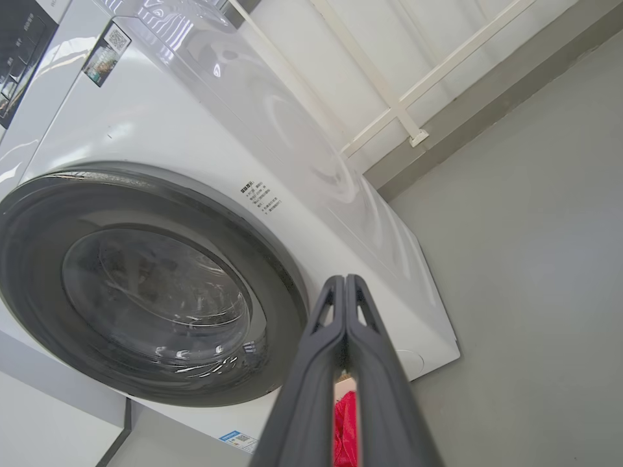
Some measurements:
Prompt: closest to cam between the door at 140,285 and pixel 24,114?
Response: pixel 24,114

Prompt: Need depth of pixel 437,28 from the camera. Answer in centimetres. Digits only.
Response: 102.7

Prompt: Camera-to-pixel 237,82 range? Answer in centimetres. Digits only.
Response: 48.3

Prompt: What's the z-distance of pixel 195,296 from the camera? Answer in centimetres. Digits only.
Response: 58.0

Prompt: Along the viewing direction, how far away is pixel 144,336? Answer in centimetres. Digits only.
Response: 61.0

Prompt: Find the depth of pixel 202,300. Answer in centimetres. Digits only.
Response: 58.4

